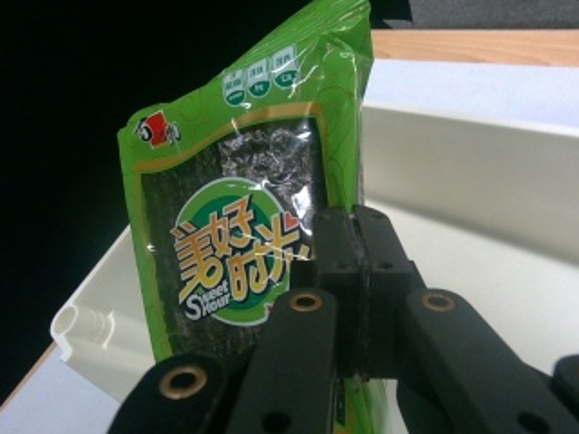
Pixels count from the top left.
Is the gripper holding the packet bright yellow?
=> No, the gripper is black.
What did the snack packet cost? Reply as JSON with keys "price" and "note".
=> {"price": null, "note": "can't tell the price from the photo"}
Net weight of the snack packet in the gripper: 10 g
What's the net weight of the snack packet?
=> The snack packet's net weight is 10 g.
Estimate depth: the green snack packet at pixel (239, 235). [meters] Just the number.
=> 0.13
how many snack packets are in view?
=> just one
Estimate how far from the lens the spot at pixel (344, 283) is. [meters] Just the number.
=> 0.08
